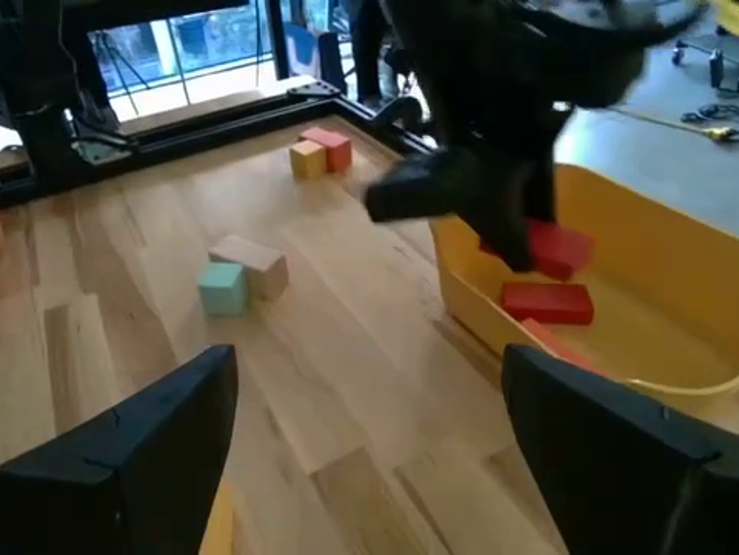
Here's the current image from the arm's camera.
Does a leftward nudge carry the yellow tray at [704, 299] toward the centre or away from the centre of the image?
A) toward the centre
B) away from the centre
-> A) toward the centre
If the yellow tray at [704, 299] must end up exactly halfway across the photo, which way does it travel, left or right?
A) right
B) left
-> B) left
